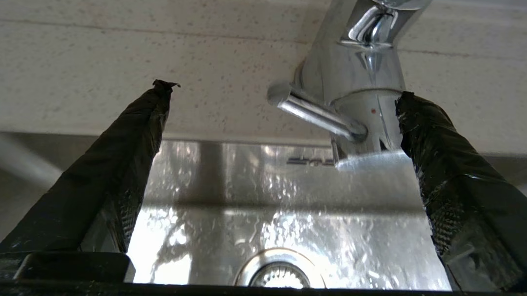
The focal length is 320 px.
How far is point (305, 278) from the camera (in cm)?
38.7
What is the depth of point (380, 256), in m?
0.404
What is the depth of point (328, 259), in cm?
40.0
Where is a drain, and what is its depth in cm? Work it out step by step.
Pixel: (279, 268)
Edge pixels: (243, 266), (315, 269)
Size in pixels = sqrt((315 - 243)**2 + (269 - 266)**2) = 72 px
Real size ~ 8.9 cm
Distance = focal length * real size / size in pixels = 320 * 8.9 / 72 = 39.6 cm
